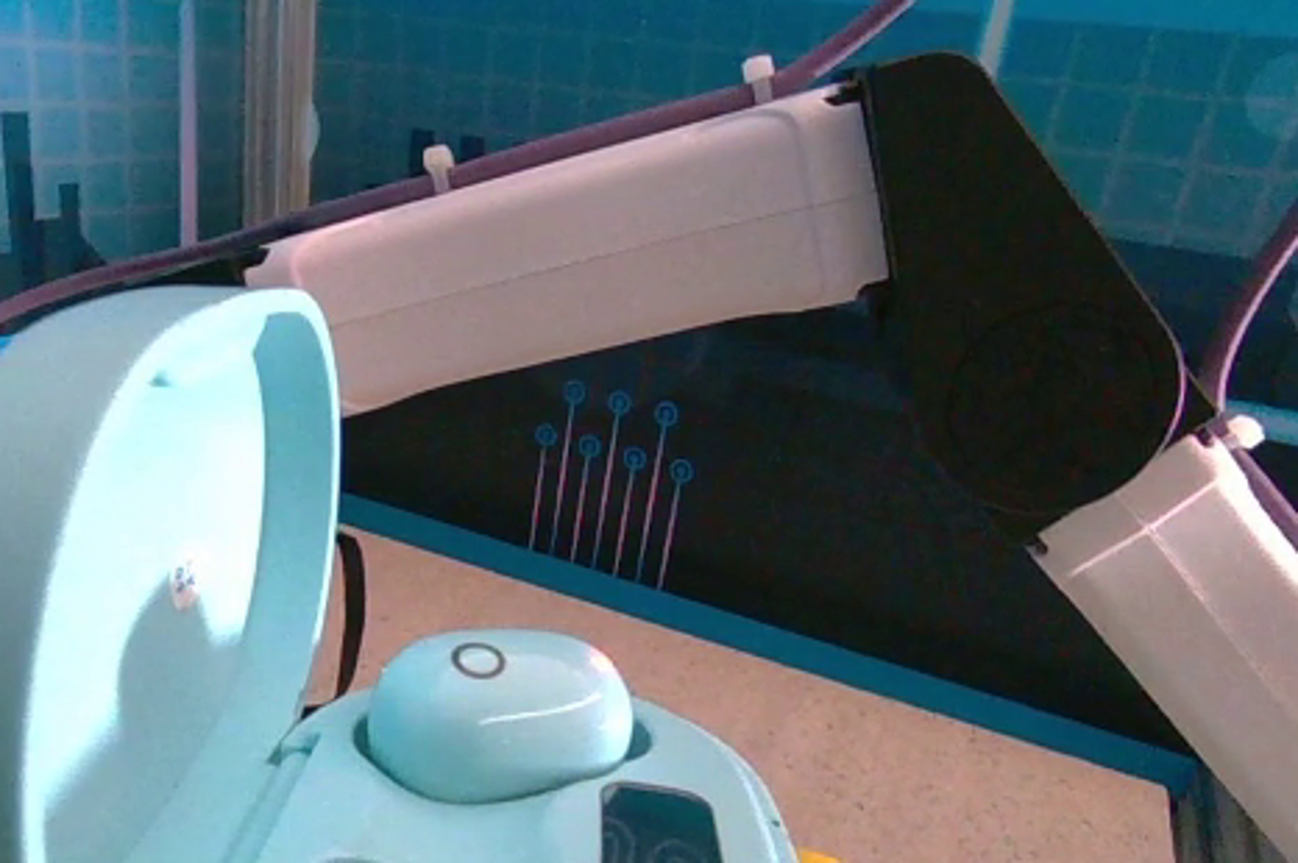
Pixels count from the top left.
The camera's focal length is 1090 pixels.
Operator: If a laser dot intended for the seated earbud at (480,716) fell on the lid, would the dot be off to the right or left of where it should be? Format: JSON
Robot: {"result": "left"}
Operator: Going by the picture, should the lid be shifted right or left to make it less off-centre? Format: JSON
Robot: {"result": "right"}
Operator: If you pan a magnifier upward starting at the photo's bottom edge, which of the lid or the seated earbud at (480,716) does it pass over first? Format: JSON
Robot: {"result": "the seated earbud"}
